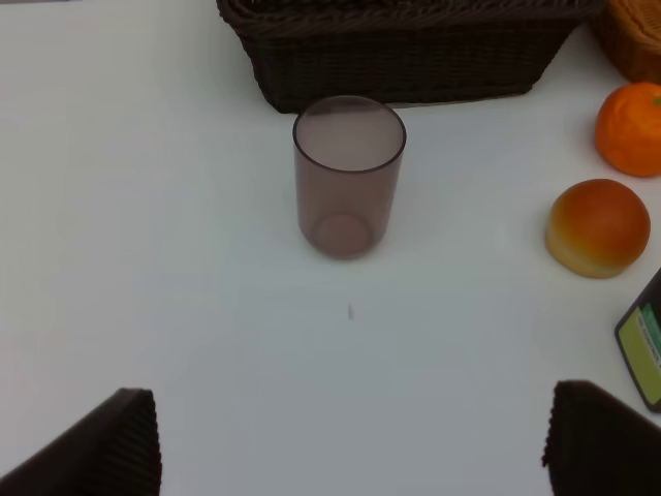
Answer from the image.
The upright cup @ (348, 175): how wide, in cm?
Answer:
Best guess: 6.2 cm.
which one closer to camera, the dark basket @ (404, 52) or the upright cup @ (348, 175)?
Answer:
The upright cup, by the look of it.
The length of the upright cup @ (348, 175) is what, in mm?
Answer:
My estimate is 109 mm.
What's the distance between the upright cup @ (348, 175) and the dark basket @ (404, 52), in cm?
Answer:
17.2 cm
